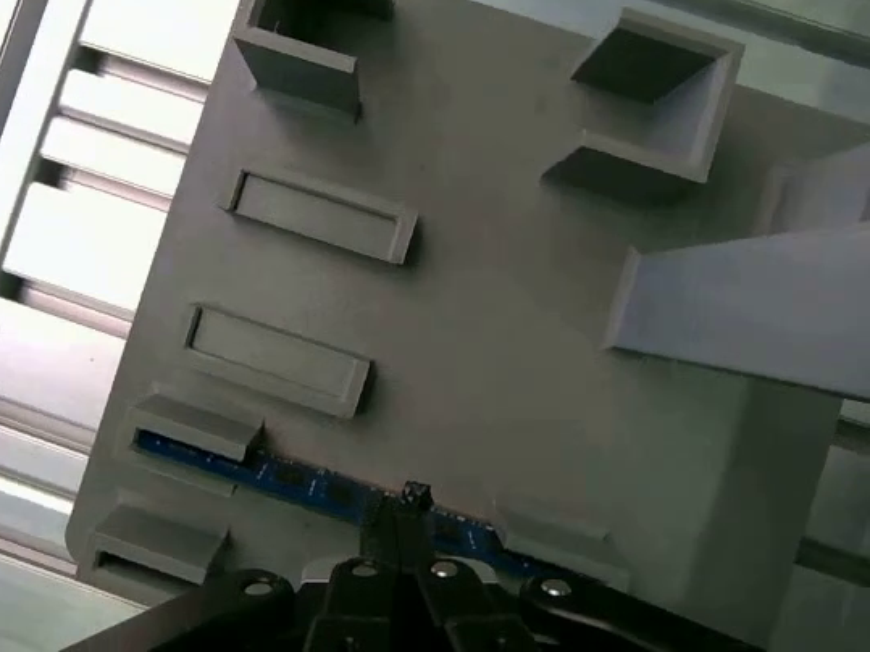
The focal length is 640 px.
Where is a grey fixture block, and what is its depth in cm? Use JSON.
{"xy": [652, 87], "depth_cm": 18.7}
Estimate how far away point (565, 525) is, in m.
0.195
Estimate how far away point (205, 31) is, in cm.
21.0
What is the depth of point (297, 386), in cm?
18.7
